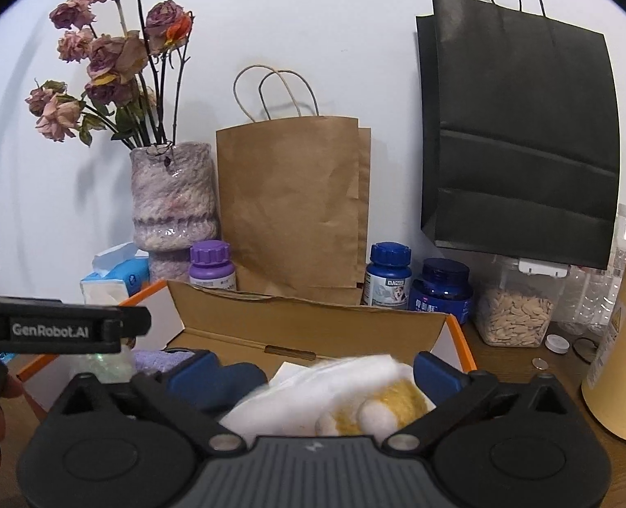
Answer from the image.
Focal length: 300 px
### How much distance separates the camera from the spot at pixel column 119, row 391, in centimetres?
7.1

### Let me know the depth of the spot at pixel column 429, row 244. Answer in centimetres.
42.3

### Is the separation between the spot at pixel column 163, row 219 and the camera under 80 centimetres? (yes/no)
Yes.

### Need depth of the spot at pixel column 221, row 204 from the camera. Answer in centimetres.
42.6

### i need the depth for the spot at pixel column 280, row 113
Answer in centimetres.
41.9

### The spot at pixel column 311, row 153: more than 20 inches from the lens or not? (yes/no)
No.

